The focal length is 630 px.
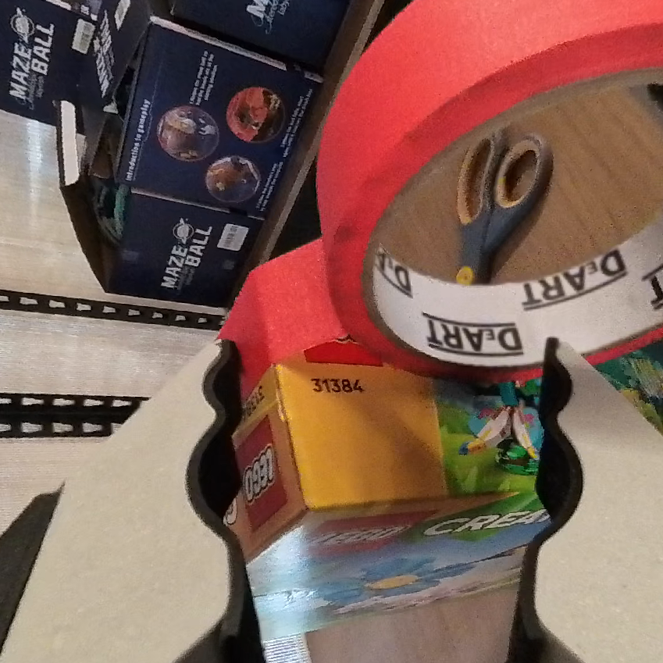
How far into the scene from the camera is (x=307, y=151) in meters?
0.752

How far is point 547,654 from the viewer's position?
0.064 meters

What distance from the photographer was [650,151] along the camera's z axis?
0.353 m

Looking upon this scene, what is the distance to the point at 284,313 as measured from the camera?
0.475ft

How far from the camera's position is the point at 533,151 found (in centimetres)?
43.3

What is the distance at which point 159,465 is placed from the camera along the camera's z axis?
0.098 m
